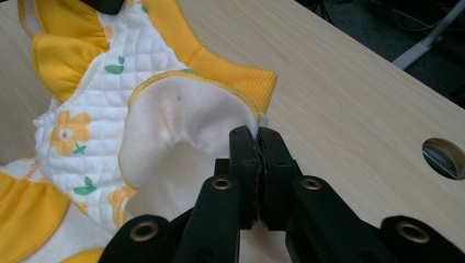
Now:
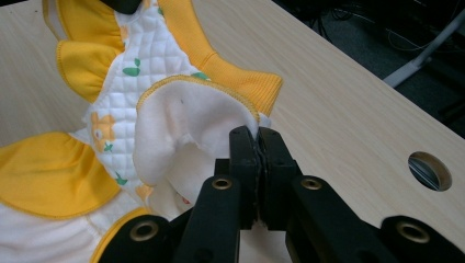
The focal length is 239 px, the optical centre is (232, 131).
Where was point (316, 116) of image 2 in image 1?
[320, 105]
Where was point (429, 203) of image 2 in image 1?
[447, 194]
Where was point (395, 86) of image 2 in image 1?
[405, 68]
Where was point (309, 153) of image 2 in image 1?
[314, 146]
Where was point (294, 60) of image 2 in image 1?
[294, 46]
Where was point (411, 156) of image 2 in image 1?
[425, 143]
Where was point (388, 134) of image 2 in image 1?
[399, 120]
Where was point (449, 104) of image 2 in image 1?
[462, 85]
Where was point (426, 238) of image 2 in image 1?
on the gripper
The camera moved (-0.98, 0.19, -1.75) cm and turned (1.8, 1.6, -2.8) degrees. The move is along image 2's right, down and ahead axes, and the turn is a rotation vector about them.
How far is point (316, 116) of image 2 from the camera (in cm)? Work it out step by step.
Same point in image 1: (320, 105)
Lens distortion: small
Without the rotation = (320, 105) rotated by (-1.8, -1.6, 2.8) degrees = (313, 117)
Disparity in x = 313 - 316 = -3 px, too small to triangulate
Depth by eye: about 30.3 cm
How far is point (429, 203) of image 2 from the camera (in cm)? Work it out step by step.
Same point in image 1: (447, 194)
Lens distortion: small
Without the rotation = (447, 194) rotated by (-1.8, -1.6, 2.8) degrees = (434, 211)
Disparity in y = 211 - 203 = 8 px, too small to triangulate
Depth by eye: about 25.6 cm
